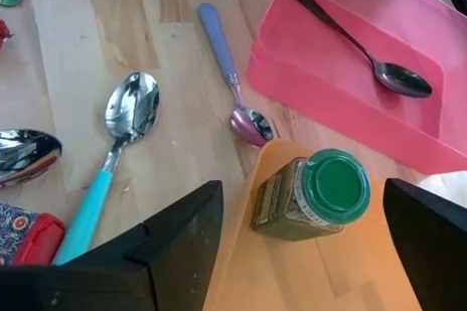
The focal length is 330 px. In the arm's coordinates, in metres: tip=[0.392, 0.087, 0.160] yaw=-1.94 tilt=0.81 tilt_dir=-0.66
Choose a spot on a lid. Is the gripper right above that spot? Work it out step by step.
Lid: pixel (336, 185)
Where the gripper would land: (232, 246)
Offset right in the picture: about 0.041 m
Offset up in the picture: about 0.025 m
Picture right, in the arm's axes = (cos(yaw), sin(yaw)) = (cos(-1.94), sin(-1.94)) = (-0.361, -0.933)
Picture up, in the arm's axes = (-sin(yaw), cos(yaw)) = (0.933, -0.361)
Move = offset right * picture right + offset up * picture up = 0.041 * (-0.361, -0.933) + 0.025 * (0.933, -0.361) = (0.009, -0.047) m
New position = tip + move = (0.392, 0.087) + (0.009, -0.047) = (0.401, 0.040) m
Distance to move = sqrt(0.009^2 + (-0.047)^2) = 0.048 m
Lined up (within 0.02 m)? 0.048 >= 0.02, so no
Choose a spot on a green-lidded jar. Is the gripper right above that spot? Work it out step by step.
Green-lidded jar: pixel (314, 195)
Where the gripper would land: (232, 246)
Offset right in the picture: about 0.028 m
Offset up in the picture: about 0.018 m
Picture right, in the arm's axes = (cos(yaw), sin(yaw)) = (cos(-1.94), sin(-1.94)) = (-0.361, -0.933)
Picture up, in the arm's axes = (-sin(yaw), cos(yaw)) = (0.933, -0.361)
Move = offset right * picture right + offset up * picture up = 0.028 * (-0.361, -0.933) + 0.018 * (0.933, -0.361) = (0.007, -0.033) m
New position = tip + move = (0.392, 0.087) + (0.007, -0.033) = (0.399, 0.054) m
Distance to move = sqrt(0.007^2 + (-0.033)^2) = 0.034 m
Lined up (within 0.02 m)? 0.034 >= 0.02, so no
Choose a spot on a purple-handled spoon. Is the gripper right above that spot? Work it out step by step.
Purple-handled spoon: pixel (249, 123)
Where the gripper would land: (232, 246)
Offset right in the picture: about 0.006 m
Offset up in the picture: about 0.102 m
Picture right, in the arm's axes = (cos(yaw), sin(yaw)) = (cos(-1.94), sin(-1.94)) = (-0.361, -0.933)
Picture up, in the arm's axes = (-sin(yaw), cos(yaw)) = (0.933, -0.361)
Move = offset right * picture right + offset up * picture up = 0.006 * (-0.361, -0.933) + 0.102 * (0.933, -0.361) = (0.093, -0.042) m
New position = tip + move = (0.392, 0.087) + (0.093, -0.042) = (0.485, 0.045) m
Distance to move = sqrt(0.093^2 + (-0.042)^2) = 0.102 m
Lined up (within 0.02 m)? 0.102 >= 0.02, so no
